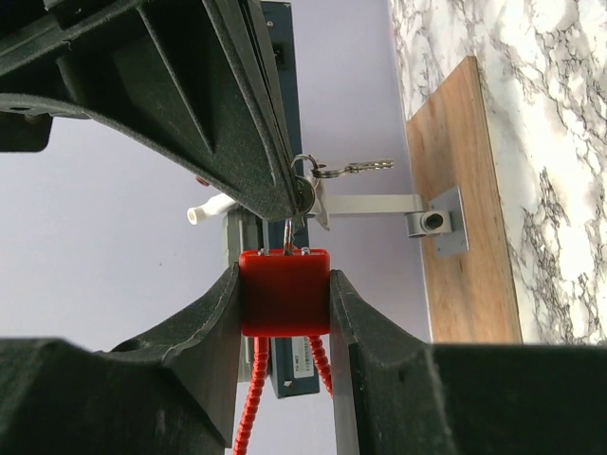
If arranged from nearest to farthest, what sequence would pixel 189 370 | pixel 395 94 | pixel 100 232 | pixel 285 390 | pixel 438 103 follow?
pixel 189 370, pixel 285 390, pixel 438 103, pixel 100 232, pixel 395 94

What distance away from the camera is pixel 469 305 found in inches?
21.70

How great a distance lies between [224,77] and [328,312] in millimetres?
90

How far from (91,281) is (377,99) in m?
0.657

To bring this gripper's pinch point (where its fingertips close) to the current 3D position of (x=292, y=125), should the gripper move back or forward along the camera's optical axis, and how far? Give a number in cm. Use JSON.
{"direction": "forward", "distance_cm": 26.2}

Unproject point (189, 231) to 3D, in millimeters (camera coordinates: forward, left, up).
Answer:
(681, 214, 1)

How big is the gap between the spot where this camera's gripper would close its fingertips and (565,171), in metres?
0.373

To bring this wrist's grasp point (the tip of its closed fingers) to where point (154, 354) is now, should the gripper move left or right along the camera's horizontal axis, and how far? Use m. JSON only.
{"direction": "left", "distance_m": 0.021}

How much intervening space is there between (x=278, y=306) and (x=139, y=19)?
0.347 feet

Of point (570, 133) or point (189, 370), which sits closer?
point (189, 370)

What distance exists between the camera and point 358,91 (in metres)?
0.780

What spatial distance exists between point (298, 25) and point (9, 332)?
2.602 ft

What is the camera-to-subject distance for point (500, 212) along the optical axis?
0.484 m

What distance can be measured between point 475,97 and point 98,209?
647 millimetres

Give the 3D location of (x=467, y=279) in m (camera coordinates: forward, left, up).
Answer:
(0.553, -0.241, -0.070)

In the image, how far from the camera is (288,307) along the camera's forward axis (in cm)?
13.6

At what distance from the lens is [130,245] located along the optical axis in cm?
66.3

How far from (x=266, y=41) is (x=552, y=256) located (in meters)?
0.405

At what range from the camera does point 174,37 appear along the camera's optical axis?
120 millimetres

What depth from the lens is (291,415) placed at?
652mm

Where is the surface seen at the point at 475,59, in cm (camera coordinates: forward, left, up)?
(51.9, -23.9, 24.4)

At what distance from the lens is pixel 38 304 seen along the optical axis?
62.6 cm

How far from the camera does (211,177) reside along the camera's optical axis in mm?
134

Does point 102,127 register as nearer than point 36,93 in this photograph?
No

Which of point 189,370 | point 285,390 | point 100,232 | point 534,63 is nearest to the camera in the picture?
point 189,370

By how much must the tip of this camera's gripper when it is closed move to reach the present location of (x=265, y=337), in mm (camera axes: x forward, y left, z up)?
(-9, 9, -21)
